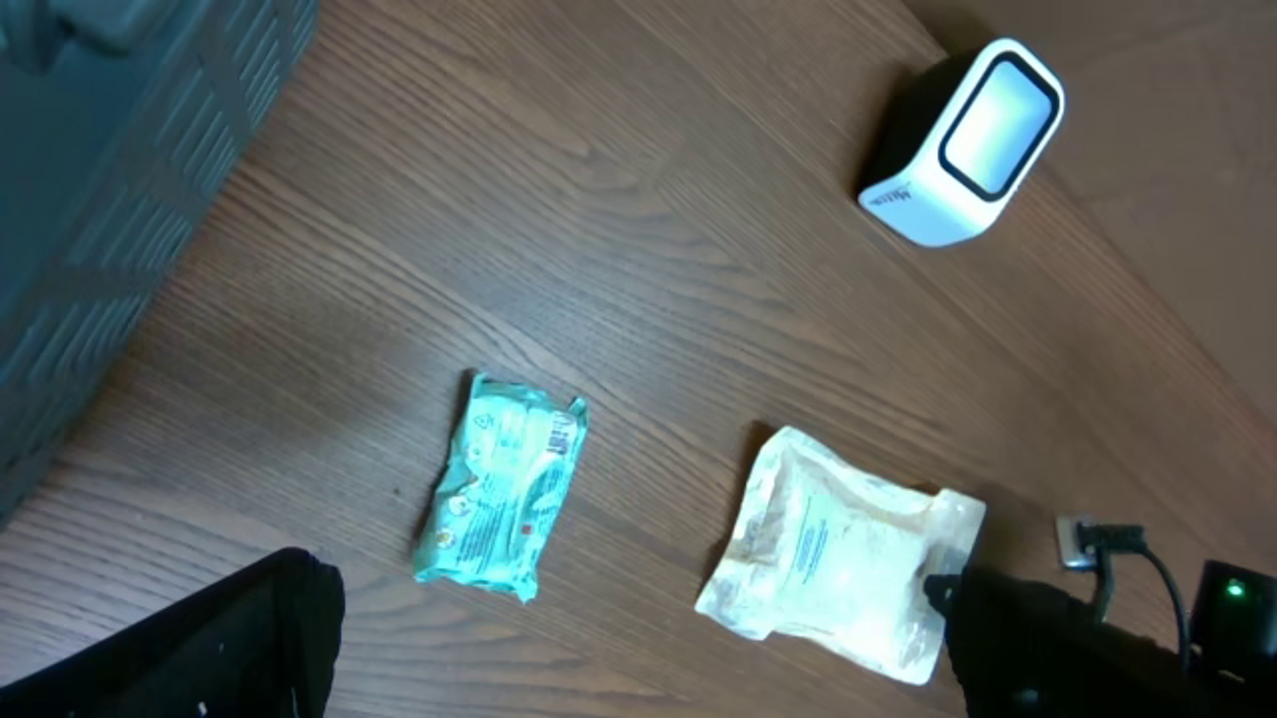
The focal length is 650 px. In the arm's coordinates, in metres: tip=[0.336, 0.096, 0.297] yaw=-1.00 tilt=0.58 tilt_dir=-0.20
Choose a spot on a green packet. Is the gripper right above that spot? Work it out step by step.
Green packet: pixel (521, 437)
Spot straight below the gripper: (416, 394)
Gap right in the image ~ 0.055 m
Gap up in the image ~ -0.025 m
Image right, in the arm's axes = (cos(yaw), sin(yaw)) = (cos(-1.00), sin(-1.00)) = (0.540, -0.841)
Image up, in the arm's axes = (-sin(yaw), cos(yaw)) = (0.841, 0.540)
Move = gap right * image right + gap up * image up = 0.055 * (0.540, -0.841) + (-0.025) * (0.841, 0.540) = (0.009, -0.060) m
New position = tip + move = (0.336, 0.096) + (0.009, -0.060) = (0.345, 0.036) m
Distance to move = sqrt(0.009**2 + (-0.060)**2) = 0.061 m
Lined up (within 0.02 m)? 0.061 >= 0.02, so no
